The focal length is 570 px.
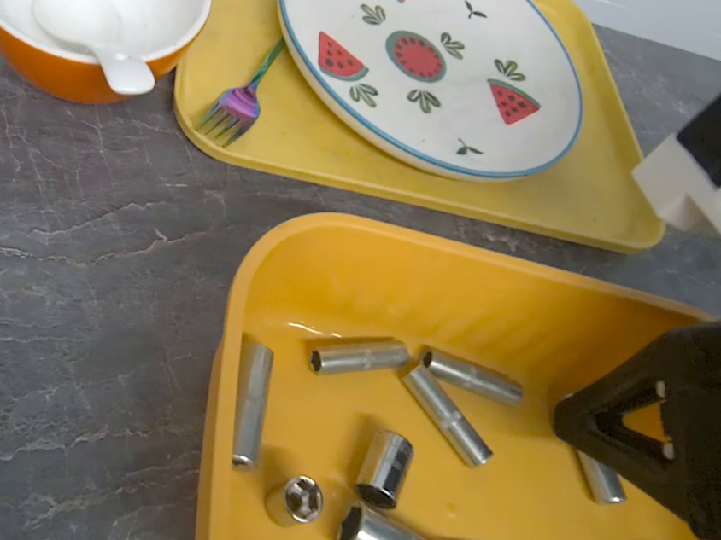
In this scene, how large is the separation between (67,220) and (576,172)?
0.319 m

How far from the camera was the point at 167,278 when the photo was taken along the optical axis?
9.94 inches

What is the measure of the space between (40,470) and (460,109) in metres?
0.312

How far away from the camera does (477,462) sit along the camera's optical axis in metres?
0.278

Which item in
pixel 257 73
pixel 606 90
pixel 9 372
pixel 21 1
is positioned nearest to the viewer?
pixel 9 372

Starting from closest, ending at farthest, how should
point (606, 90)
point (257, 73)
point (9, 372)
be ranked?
point (9, 372)
point (257, 73)
point (606, 90)

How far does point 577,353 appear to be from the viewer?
12.13 inches

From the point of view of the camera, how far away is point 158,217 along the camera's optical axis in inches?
10.45

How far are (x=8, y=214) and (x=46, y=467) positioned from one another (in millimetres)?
109

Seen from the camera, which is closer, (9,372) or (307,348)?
(9,372)

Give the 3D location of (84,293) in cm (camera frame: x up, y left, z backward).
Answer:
(-1.0, 11.9, -22.8)

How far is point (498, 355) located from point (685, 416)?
8.4 cm

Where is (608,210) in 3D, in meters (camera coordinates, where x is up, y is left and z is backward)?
(0.034, -0.141, -0.422)

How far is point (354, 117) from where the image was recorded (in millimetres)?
326

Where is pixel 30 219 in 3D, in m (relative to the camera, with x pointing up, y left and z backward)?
(0.022, 0.147, -0.231)

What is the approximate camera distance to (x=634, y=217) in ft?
1.403

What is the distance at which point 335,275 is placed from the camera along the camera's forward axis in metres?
0.249

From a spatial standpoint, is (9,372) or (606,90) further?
(606,90)

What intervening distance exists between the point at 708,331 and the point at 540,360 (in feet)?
0.294

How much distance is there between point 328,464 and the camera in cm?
24.8

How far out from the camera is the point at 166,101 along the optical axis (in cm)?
30.0

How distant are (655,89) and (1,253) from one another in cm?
49.7

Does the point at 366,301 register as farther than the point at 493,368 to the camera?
No
